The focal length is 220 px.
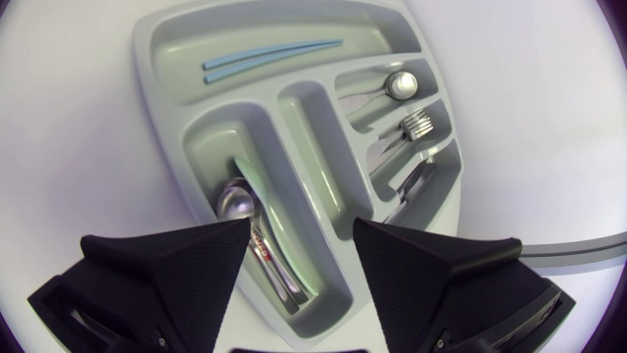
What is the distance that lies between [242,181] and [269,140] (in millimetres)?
34

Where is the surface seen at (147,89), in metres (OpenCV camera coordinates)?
(-0.094, -0.045, 0.104)

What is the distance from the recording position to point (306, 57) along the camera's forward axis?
212 millimetres

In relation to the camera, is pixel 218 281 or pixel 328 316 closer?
pixel 218 281

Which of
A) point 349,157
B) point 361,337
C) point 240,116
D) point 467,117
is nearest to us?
point 240,116

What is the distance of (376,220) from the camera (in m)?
0.176

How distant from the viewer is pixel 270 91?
0.456ft

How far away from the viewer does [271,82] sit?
140mm

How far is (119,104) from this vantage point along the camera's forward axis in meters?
0.115

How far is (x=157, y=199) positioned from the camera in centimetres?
12.7

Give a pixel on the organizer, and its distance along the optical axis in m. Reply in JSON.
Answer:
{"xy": [315, 137], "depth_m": 0.185}

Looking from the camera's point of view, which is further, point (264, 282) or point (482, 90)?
point (482, 90)

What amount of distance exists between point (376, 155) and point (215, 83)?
0.185m

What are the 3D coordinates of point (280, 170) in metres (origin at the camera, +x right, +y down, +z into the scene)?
(-0.017, 0.003, 0.155)

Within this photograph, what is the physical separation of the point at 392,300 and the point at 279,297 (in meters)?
0.124

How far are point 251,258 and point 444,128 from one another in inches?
12.59

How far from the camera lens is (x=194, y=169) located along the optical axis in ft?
0.463

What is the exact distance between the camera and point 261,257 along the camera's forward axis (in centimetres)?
16.0
